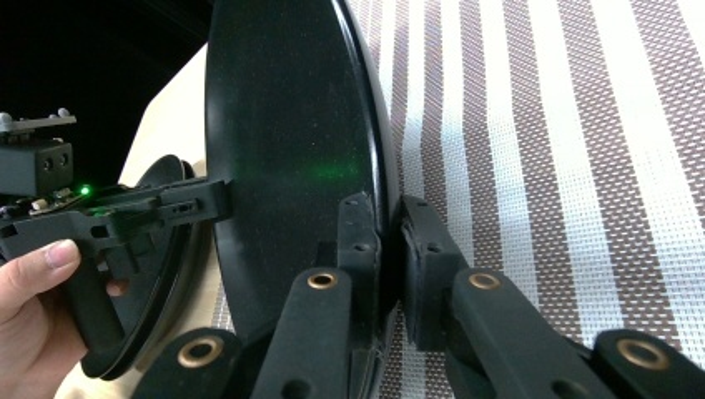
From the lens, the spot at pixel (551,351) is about 2.1 inches away.
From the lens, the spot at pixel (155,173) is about 15.3 inches away.
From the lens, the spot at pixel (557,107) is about 5.5 inches away.
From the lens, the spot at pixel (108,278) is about 9.9 inches away.
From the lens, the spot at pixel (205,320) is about 11.0 inches away.
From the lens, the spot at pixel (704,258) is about 3.9 inches away.
